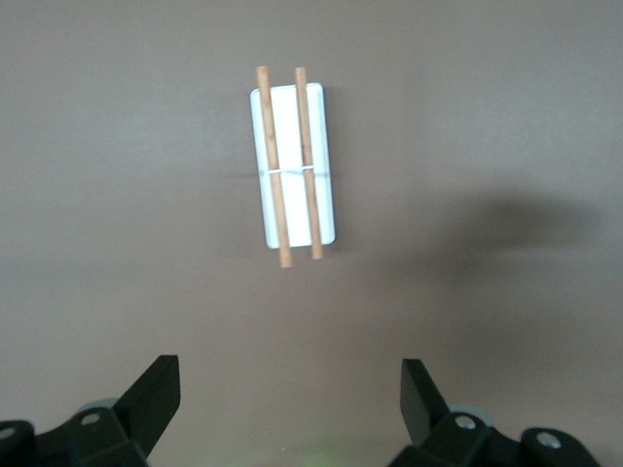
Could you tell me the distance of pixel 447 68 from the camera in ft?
1.80

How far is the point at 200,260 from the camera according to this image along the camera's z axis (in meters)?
0.61

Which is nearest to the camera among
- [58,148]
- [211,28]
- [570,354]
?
[211,28]

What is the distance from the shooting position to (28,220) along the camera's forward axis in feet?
1.97

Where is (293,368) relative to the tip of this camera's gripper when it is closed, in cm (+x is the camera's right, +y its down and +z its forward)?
(-2.6, 16.0, 47.8)

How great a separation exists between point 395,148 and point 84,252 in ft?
1.72

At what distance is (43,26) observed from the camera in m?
0.55

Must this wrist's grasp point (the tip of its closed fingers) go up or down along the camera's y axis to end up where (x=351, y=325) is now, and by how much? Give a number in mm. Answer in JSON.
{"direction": "down", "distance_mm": 83}

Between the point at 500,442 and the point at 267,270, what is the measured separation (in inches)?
20.55

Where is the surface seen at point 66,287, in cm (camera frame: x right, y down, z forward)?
(-41.2, 8.3, 62.1)

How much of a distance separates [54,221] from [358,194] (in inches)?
19.18

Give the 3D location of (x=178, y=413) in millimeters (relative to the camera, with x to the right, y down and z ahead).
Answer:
(-240, 310, 662)

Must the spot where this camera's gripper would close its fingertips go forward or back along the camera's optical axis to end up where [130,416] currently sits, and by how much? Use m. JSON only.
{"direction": "back", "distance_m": 0.050}

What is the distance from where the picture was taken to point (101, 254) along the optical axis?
610 millimetres

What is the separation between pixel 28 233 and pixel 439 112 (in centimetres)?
67.5

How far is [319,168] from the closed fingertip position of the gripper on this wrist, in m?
0.43

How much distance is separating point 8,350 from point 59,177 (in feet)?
1.05

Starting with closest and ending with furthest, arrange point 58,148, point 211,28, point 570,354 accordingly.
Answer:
point 211,28
point 58,148
point 570,354

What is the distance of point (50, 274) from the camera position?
61.7cm

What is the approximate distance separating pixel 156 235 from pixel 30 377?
34.8 cm

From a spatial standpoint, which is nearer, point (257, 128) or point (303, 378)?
point (257, 128)

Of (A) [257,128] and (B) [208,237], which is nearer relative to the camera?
(A) [257,128]

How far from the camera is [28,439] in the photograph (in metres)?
0.10

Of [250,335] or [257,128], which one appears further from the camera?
[250,335]

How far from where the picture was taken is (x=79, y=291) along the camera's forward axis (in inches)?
24.49

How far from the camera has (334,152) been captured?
0.57 m

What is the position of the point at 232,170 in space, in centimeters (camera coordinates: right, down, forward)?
(-12.7, -10.3, 58.2)
